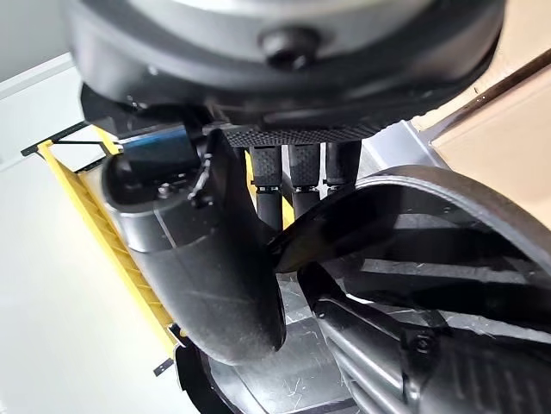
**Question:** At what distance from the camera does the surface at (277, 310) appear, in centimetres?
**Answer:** approximately 8.2 cm

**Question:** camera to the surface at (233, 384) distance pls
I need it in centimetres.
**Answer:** approximately 17.1 cm

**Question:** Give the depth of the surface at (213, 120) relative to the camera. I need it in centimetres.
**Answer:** approximately 5.6 cm

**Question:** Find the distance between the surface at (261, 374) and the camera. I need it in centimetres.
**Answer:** approximately 15.4 cm

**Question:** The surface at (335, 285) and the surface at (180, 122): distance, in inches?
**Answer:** approximately 3.1 in

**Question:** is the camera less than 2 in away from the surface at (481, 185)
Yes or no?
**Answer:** no

